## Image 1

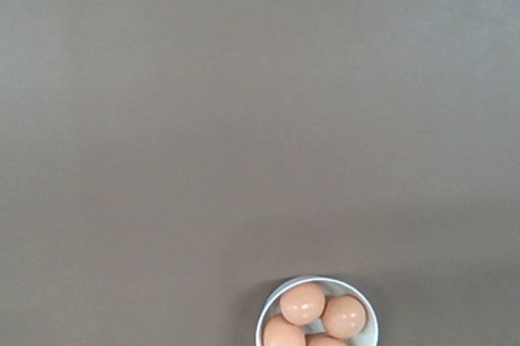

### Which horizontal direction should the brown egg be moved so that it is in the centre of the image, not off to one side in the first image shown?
Left.

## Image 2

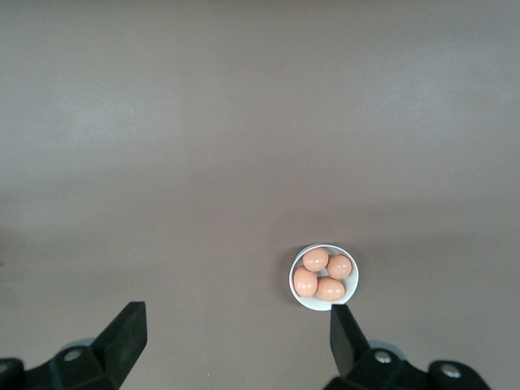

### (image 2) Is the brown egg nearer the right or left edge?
Right.

